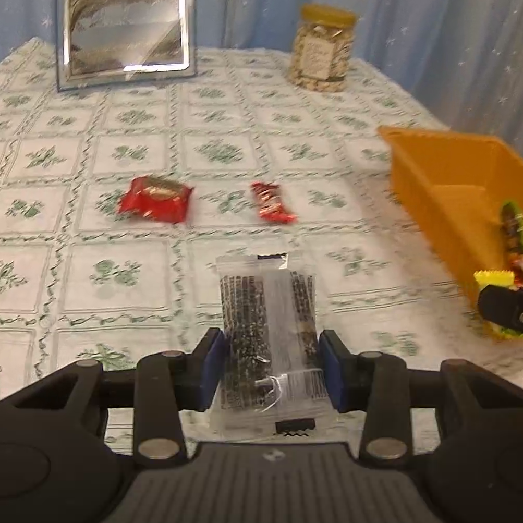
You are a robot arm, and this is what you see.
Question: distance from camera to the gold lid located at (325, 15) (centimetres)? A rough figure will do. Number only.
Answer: 55

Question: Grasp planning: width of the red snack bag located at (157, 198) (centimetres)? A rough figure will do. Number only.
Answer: 4

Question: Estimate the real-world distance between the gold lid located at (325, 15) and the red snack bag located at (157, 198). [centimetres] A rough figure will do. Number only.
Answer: 44

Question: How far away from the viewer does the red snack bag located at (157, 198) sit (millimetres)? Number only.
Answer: 324

